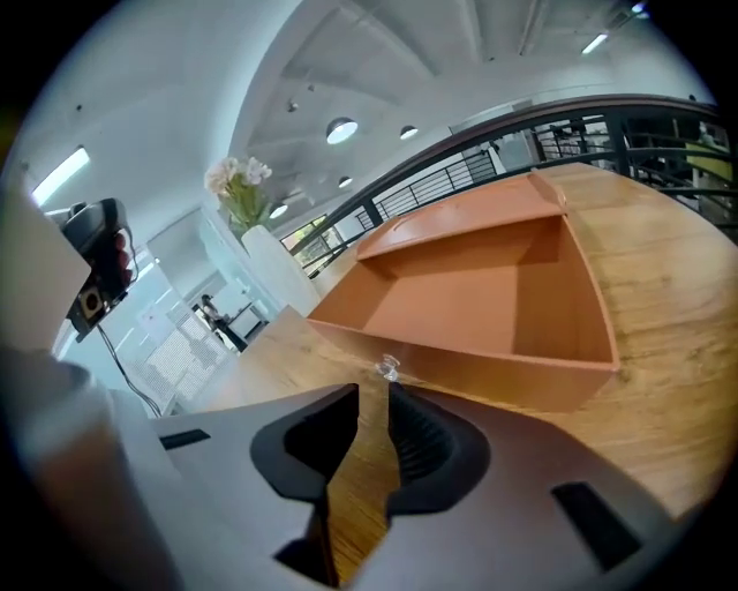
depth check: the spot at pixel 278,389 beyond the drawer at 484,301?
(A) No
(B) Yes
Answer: (B)
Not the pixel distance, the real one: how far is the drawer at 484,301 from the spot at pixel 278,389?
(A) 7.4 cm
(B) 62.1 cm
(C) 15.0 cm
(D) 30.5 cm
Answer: (D)
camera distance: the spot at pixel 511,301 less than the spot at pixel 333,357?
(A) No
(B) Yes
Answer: (B)
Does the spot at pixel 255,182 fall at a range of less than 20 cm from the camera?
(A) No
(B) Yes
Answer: (A)
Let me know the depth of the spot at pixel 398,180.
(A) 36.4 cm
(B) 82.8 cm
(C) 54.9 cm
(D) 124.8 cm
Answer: (B)
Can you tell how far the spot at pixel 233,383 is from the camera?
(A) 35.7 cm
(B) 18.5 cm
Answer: (A)
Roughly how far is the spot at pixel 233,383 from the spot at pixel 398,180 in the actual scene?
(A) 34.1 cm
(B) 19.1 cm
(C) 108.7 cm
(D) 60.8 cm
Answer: (C)
